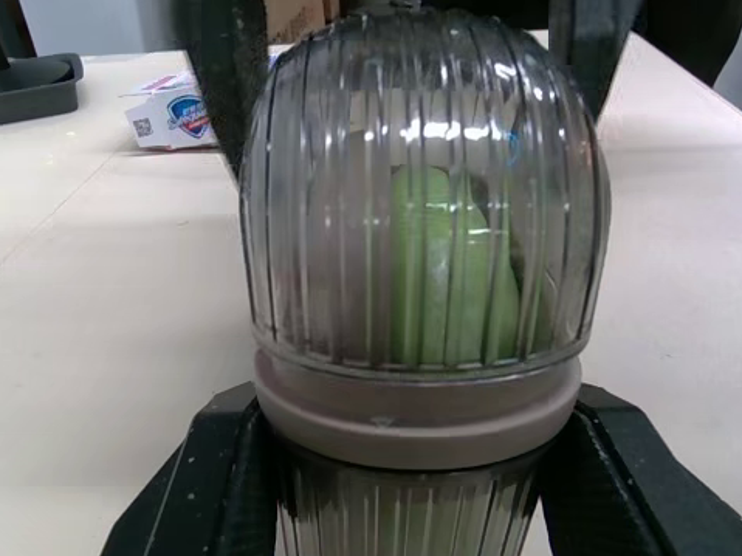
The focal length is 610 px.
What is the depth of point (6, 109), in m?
0.45
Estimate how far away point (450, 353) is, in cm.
6.6
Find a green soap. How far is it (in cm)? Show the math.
Pixel: (437, 301)
Opposite edges: (395, 266), (510, 266)
Span in the image = 510 − 395 = 115 px
Actual span ≈ 1.2 cm
Depth = focal length × actual span ÷ span in the image = 610 × 1.2 ÷ 115 = 6.4 cm
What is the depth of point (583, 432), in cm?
7.4
